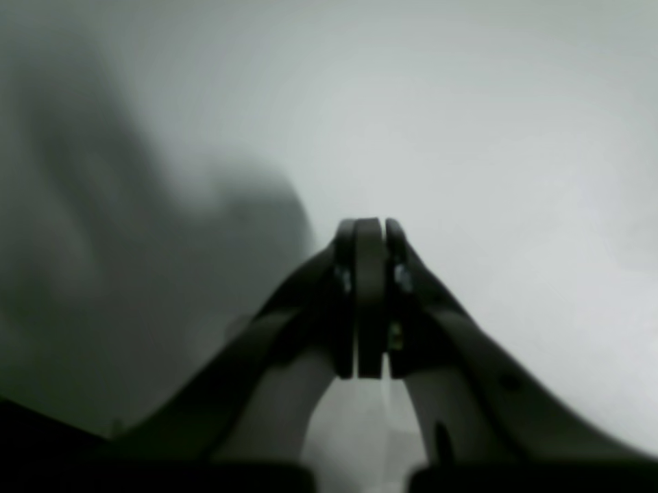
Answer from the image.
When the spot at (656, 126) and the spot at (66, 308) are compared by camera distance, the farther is the spot at (66, 308).
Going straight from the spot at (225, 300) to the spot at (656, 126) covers 21.9 cm.
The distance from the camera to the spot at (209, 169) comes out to 21.1 cm.
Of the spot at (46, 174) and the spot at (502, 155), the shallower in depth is the spot at (502, 155).
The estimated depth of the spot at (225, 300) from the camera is 20.5 cm.
